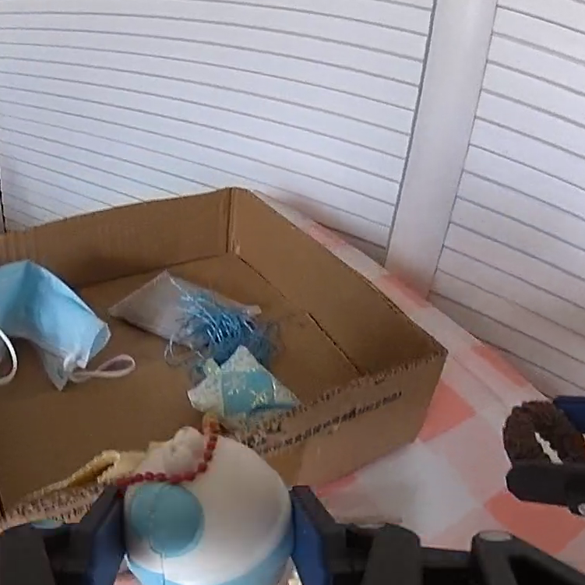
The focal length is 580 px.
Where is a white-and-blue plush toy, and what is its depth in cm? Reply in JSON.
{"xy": [209, 545], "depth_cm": 12.2}
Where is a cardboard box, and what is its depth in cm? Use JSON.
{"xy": [11, 433], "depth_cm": 33.0}
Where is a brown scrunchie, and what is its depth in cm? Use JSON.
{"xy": [534, 419], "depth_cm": 22.5}
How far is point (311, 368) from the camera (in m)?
0.388
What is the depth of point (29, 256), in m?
0.424
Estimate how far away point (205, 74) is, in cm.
60.8
